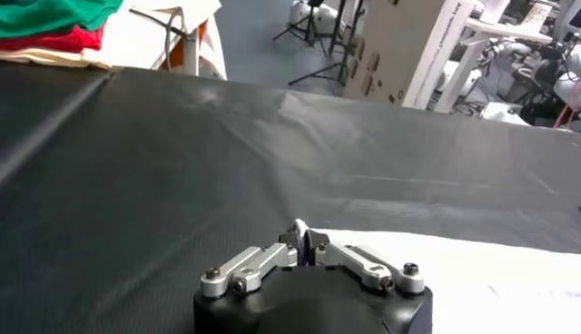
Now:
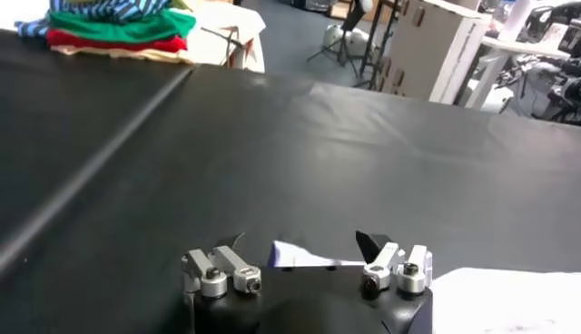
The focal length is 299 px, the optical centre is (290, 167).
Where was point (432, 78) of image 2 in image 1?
[412, 64]
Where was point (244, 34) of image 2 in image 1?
[193, 17]
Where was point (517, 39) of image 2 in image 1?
[499, 20]
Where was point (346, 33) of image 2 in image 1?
[313, 9]
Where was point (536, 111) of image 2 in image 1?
[501, 90]
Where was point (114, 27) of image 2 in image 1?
out of view
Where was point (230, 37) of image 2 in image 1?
[170, 24]
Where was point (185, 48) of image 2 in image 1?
[95, 45]
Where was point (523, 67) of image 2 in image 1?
[495, 48]
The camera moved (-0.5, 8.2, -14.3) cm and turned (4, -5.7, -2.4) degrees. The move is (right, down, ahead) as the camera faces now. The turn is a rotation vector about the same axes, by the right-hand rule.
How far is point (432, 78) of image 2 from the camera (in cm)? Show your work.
Match in image 1: (412, 64)
Lens distortion: small
Without the rotation = (412, 64) rotated by (-4, 5.7, 2.4) degrees = (449, 88)
Disparity in x = 449 − 432 = 17 px
Pixels from centre = 449 − 290 = 159 px
Depth = (focal length × move right − pixels from centre × move ahead) ÷ disparity = (299 × (-0.5) − 159 × (-14.3)) ÷ 17 = (-149.5 − (-2273.7)) ÷ 17 = 2124.2 ÷ 17 = 125.0 cm
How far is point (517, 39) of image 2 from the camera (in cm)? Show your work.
Match in image 1: (499, 20)
Lens distortion: small
Without the rotation = (499, 20) rotated by (-4, 5.7, 2.4) degrees = (545, 44)
Disparity in x = 545 − 517 = 28 px
Pixels from centre = 545 − 290 = 255 px
Depth = (focal length × move right − pixels from centre × move ahead) ÷ disparity = (299 × (-0.5) − 255 × (-14.3)) ÷ 28 = (-149.5 − (-3646.5)) ÷ 28 = 3497 ÷ 28 = 124.9 cm
